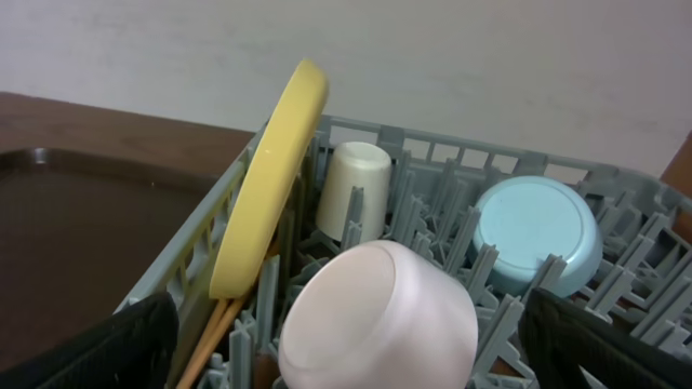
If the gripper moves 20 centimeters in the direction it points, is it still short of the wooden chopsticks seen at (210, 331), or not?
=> No
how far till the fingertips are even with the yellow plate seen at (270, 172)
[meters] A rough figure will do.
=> It's 0.09 meters.
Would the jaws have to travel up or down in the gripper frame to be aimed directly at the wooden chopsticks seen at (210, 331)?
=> You'd move down.
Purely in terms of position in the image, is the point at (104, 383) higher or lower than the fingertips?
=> In the image, the point at (104, 383) appears lower than the fingertips.
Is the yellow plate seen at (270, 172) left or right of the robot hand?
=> Should be left.
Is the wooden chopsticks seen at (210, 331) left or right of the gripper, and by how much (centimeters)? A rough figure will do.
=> Roughly 9 centimeters to the left.
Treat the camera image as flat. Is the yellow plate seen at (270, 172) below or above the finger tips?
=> The yellow plate seen at (270, 172) appears above the finger tips in the camera image.
